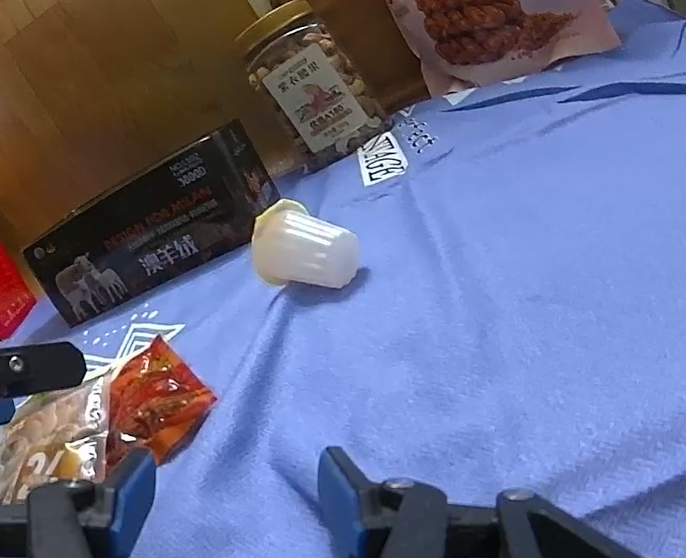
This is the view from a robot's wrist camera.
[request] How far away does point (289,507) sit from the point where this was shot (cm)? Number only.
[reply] 17
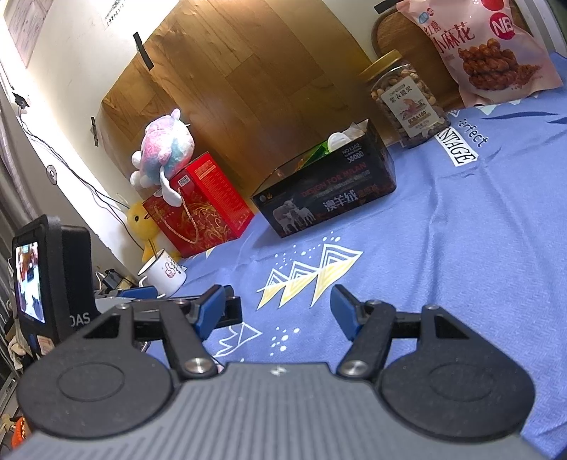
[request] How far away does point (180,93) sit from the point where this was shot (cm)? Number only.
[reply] 55
